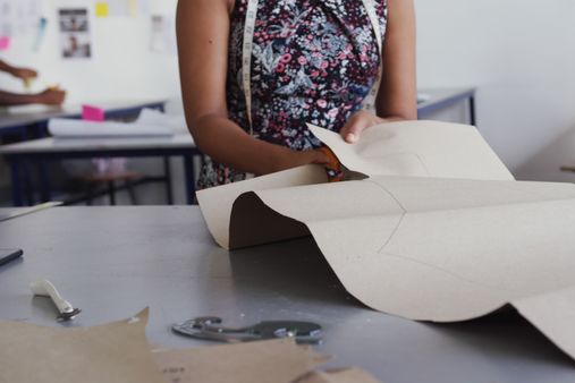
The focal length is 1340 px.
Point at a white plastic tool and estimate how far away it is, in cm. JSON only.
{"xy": [56, 298], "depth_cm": 198.9}
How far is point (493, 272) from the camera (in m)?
1.891
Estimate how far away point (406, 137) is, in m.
2.549
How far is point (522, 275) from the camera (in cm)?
187.5
